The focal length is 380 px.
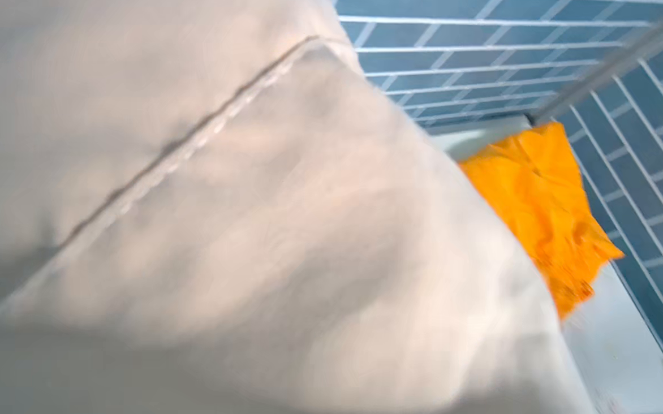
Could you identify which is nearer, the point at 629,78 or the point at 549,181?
the point at 549,181

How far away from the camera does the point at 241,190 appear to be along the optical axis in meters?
0.068

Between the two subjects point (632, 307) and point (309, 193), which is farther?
point (632, 307)

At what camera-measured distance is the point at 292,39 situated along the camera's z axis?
0.079m

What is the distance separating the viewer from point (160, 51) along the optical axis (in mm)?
69

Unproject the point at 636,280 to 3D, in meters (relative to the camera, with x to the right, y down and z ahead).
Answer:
(0.567, 0.127, 0.829)

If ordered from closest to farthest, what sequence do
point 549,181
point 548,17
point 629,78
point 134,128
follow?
point 134,128
point 548,17
point 549,181
point 629,78

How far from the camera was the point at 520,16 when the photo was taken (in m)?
0.503

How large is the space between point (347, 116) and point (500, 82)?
0.678 metres

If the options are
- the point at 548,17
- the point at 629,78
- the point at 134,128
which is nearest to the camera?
the point at 134,128

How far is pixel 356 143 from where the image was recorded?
0.076 metres

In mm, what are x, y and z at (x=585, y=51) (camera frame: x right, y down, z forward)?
(403, -237, 685)

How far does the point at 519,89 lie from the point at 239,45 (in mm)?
763

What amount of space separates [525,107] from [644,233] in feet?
0.966

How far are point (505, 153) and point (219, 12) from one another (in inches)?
27.19

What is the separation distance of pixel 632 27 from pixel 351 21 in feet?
1.754

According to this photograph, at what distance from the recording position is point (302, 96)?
0.249 ft

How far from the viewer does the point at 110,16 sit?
68mm

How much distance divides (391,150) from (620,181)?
900mm

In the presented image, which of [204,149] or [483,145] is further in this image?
[483,145]

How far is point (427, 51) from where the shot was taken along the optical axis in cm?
49.2

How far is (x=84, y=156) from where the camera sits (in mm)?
61

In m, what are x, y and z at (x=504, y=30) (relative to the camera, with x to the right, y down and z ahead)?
(0.216, -0.212, 0.523)
